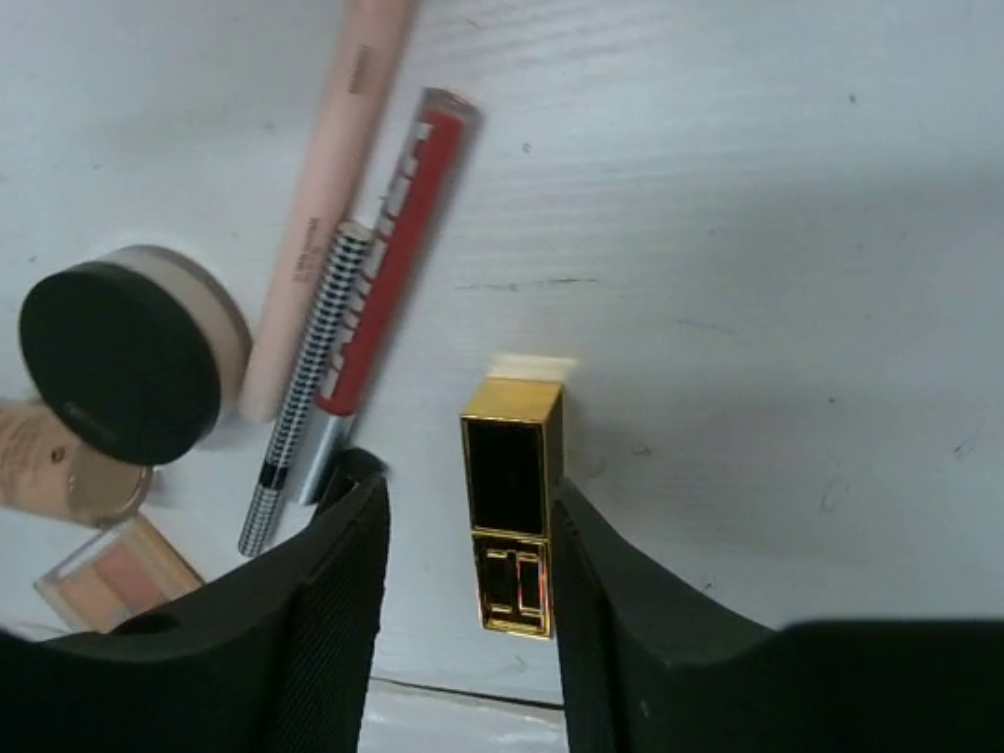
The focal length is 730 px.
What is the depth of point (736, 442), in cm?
19.3
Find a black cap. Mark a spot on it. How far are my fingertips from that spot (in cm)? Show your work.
Where the fingertips would meet: at (468, 495), depth: about 14.9 cm
Black cap: at (120, 360), depth: about 20.6 cm
Ahead = object depth - fingertip depth = 20.6 - 14.9 = 5.7 cm
Right of the fingertips: about -10.1 cm
Down from the fingertips: about -3.2 cm
Distance = sqrt(ahead^2 + right^2 + down^2) = sqrt(5.7^2 + (-10.1)^2 + (-3.2)^2) = 12.0 cm
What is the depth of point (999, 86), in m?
0.142
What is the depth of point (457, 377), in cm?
20.8
